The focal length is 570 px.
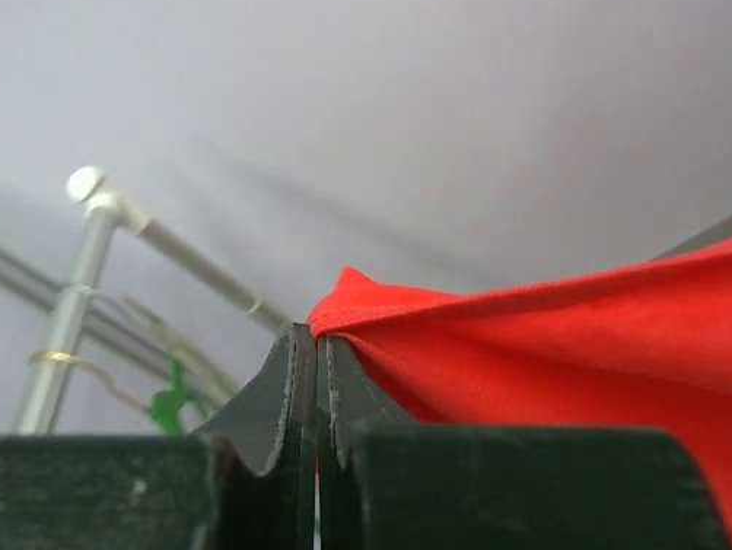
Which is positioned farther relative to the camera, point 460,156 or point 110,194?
point 460,156

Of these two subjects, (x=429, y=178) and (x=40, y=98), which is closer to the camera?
(x=40, y=98)

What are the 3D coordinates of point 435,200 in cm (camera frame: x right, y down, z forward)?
(7.7, -8.4, 64.7)

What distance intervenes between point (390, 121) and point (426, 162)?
0.07m

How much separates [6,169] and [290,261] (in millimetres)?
313

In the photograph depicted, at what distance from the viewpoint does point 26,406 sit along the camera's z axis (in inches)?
10.87

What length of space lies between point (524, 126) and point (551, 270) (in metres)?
0.22

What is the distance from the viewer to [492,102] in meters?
0.58

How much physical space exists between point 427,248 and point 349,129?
0.618 ft

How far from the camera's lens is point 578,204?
0.68 m

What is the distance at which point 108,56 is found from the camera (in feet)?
1.61

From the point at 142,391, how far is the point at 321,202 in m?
0.32

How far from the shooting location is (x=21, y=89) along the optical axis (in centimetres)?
49.7

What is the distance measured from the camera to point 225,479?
34 millimetres

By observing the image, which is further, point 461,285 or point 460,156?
point 461,285

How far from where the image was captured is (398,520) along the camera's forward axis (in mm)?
32

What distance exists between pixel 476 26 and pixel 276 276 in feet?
1.15

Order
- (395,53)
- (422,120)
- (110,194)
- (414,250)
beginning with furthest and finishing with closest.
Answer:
1. (414,250)
2. (422,120)
3. (395,53)
4. (110,194)

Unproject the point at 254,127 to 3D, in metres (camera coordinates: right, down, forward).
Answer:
(-0.110, -0.146, 0.557)

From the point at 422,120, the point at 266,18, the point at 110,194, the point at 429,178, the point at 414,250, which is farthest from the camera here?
the point at 414,250

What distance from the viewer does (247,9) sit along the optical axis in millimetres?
486

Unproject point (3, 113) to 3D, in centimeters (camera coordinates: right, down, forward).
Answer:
(-34.0, -15.2, 50.8)

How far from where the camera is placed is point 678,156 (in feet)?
2.14
